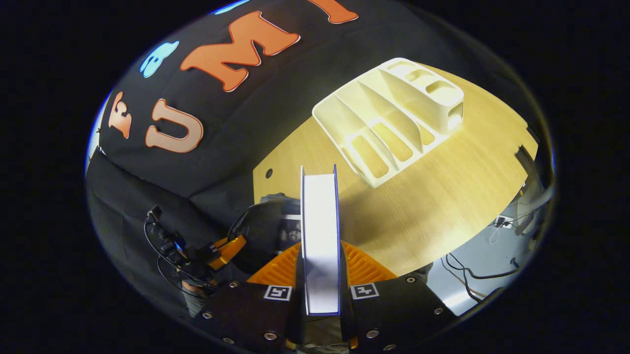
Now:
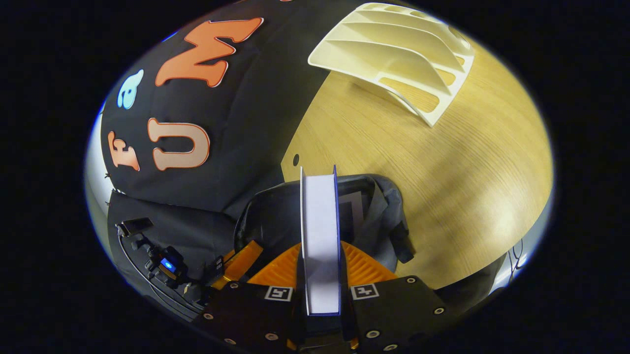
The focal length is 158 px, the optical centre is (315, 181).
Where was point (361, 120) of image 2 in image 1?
[329, 162]
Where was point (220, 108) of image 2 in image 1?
[223, 111]
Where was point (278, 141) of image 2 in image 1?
[257, 152]
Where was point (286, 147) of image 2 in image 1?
[261, 160]
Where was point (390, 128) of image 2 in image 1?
[346, 176]
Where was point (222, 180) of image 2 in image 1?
[198, 171]
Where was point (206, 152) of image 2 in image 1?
[195, 144]
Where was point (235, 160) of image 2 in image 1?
[216, 158]
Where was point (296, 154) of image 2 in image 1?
[270, 169]
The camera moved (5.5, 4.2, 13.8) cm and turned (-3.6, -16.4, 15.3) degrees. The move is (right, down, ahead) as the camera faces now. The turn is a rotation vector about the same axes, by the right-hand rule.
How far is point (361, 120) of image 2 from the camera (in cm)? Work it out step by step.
Match in image 1: (329, 162)
Lens distortion: too large to triangulate
Depth by eye ≈ 36.0 cm
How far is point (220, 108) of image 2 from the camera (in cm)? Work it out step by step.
Match in image 1: (223, 111)
Lens distortion: too large to triangulate
Depth by eye ≈ 44.7 cm
